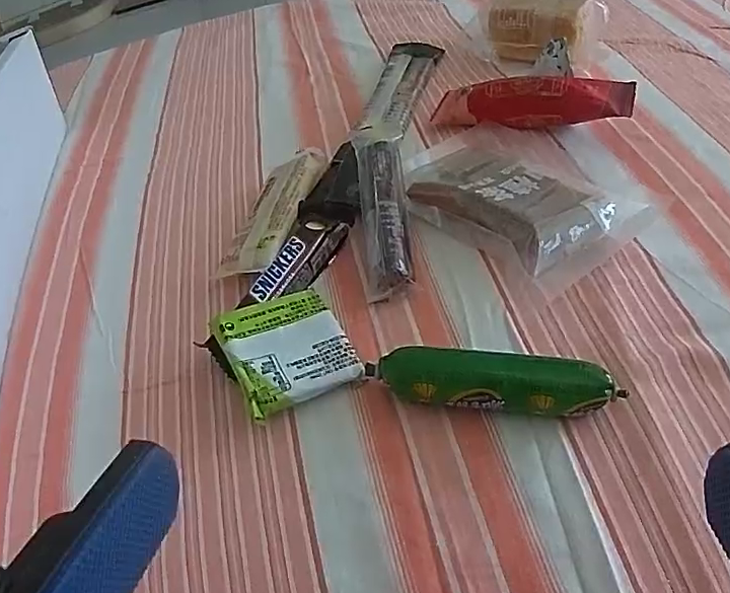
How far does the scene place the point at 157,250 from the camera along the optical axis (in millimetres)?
359

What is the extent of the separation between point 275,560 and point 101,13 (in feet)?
8.86

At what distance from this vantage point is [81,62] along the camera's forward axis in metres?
0.61

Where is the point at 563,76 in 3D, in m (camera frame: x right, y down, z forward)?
(0.125, -0.141, 0.368)

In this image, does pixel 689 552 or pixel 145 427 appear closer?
pixel 689 552

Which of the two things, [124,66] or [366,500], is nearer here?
[366,500]

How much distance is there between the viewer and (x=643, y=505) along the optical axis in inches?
8.33

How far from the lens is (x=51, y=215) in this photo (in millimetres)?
405

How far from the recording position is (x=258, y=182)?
39.1 cm

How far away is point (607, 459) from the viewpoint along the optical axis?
0.747 ft

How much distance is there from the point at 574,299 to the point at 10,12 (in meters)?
3.11

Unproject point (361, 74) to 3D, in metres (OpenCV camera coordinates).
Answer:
(-0.005, -0.177, 0.478)

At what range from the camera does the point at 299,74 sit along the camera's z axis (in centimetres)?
49.4

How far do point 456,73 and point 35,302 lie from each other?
0.35 metres

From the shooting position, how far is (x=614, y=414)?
0.24m

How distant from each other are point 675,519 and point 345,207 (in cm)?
22.3

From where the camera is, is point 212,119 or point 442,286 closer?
point 442,286

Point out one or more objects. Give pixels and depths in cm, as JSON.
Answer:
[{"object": "red packet", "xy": [536, 101], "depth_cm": 37.0}, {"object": "green-white packet", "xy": [283, 355], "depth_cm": 26.6}, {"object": "pale bar", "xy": [283, 208], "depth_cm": 33.1}, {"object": "long dark stick", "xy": [384, 218], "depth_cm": 31.3}]
